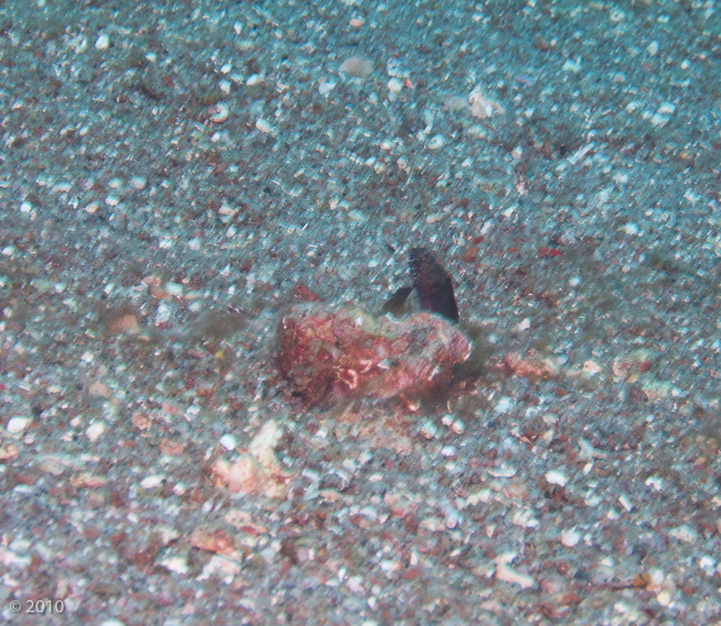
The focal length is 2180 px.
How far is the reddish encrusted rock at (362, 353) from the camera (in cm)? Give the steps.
Opposite edges: (277, 353), (470, 353)
Physical size ≈ 9.6 cm
Size in pixels = 470 − 277 = 193 px
Distance = focal length × physical size ÷ size in pixels = 2180 × 9.6 ÷ 193 = 108.4 cm
